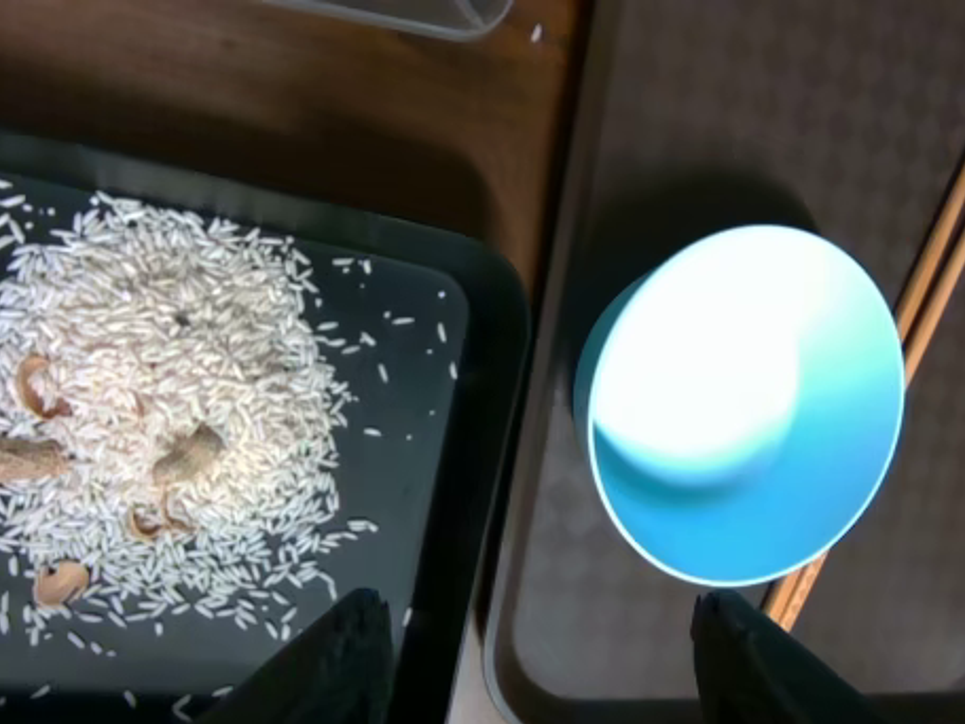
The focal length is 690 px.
<question>Width of the small light blue bowl at x=737, y=401 please. Report lengths in cm.</question>
<answer>~11.6 centimeters.</answer>
<question>How far away from the viewer does the small light blue bowl at x=737, y=401 sit? Report lengths in cm.</question>
<answer>~26.8 centimeters.</answer>
